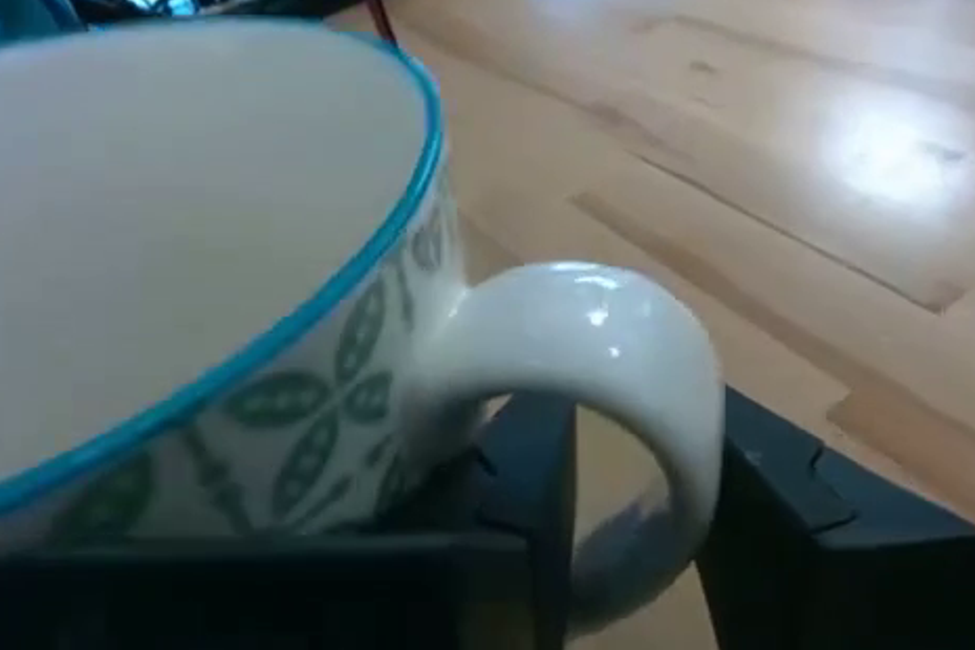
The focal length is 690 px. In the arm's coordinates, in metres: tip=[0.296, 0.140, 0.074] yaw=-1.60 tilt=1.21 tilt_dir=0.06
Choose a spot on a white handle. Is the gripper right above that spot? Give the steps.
White handle: at (607, 370)
Spot straight below the gripper: (700, 622)
Error right in the picture ≈ 0.001 m
Error up in the picture ≈ -0.021 m (measured in the arm's xy plane; from this camera angle, the point appears above the landing spot)
Picture right, in the arm's axes = (cos(yaw), sin(yaw)) = (cos(-1.60), sin(-1.60)) = (-0.029, -1.000)
Picture up, in the arm's axes = (-sin(yaw), cos(yaw)) = (1.000, -0.029)
Move = error right × picture right + error up × picture up = 0.001 × (-0.029, -1.000) + (-0.021) × (1.000, -0.029) = (-0.021, 0.000) m
Goal = tip + move = (0.296, 0.140) + (-0.021, 0.000) = (0.275, 0.140) m
Distance to move = √((-0.021)² + 0.000²) = 0.021 m
Lined up (within 0.02 m)? 0.021 ≥ 0.02, so no
